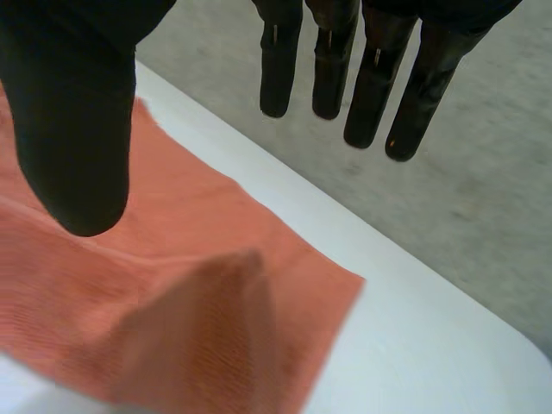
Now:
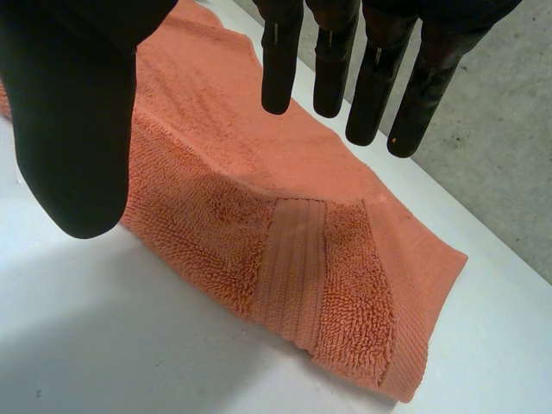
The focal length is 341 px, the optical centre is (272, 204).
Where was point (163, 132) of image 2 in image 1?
[30, 220]
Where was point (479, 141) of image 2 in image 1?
[373, 167]
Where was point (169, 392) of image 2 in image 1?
out of view
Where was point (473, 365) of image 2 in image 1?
[368, 384]
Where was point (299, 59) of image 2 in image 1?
[205, 109]
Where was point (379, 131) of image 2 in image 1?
[288, 167]
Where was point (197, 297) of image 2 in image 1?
[59, 391]
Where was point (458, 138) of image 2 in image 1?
[356, 166]
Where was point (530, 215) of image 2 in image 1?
[425, 225]
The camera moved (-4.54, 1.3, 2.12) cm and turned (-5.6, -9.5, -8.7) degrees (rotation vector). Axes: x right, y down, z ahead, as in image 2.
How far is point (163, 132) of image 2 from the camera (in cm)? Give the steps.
In image 1: (30, 220)
Lens distortion: small
With the camera's turn undone = (30, 220) rotated by (5.6, 9.5, 8.7) degrees = (108, 157)
Shift in x = 108 - 163 = -55 px
Pixels from centre = 108 - 272 = -164 px
Depth = (focal length * move right - pixels from centre * move ahead) / shift = (341 * (-4.54) - (-164) * 2.12) / (-55) = (-1548.14 - (-347.68)) / (-55) = -1200.46 / (-55) = 21.8 cm
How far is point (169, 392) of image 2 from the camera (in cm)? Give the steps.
In image 1: out of view, so can't triangulate
Depth by eye: about 11.7 cm
